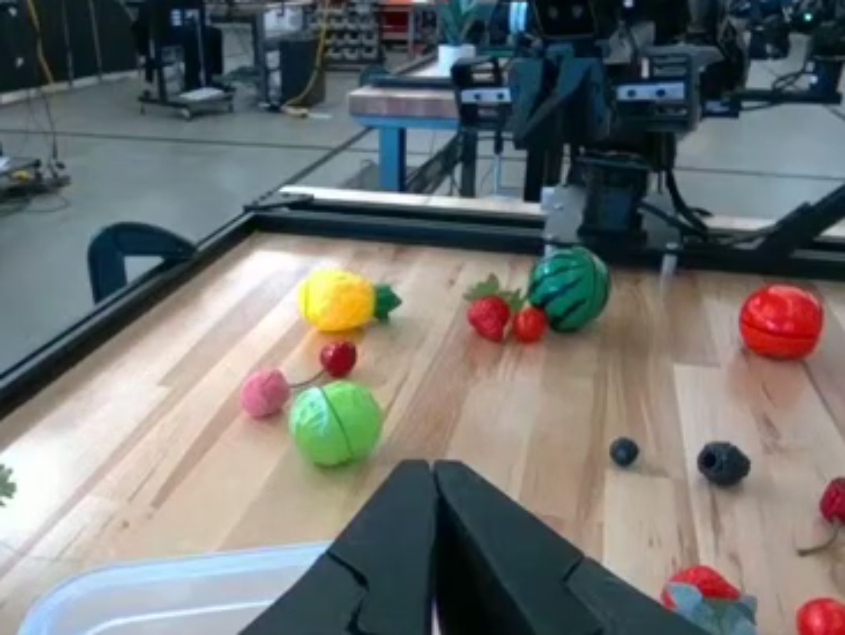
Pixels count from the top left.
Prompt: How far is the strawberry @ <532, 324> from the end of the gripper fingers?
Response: about 445 mm

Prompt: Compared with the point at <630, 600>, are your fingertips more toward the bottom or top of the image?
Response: top

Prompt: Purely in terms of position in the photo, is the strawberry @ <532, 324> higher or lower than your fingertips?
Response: higher

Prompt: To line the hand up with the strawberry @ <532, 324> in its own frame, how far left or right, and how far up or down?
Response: right 101 mm, down 99 mm

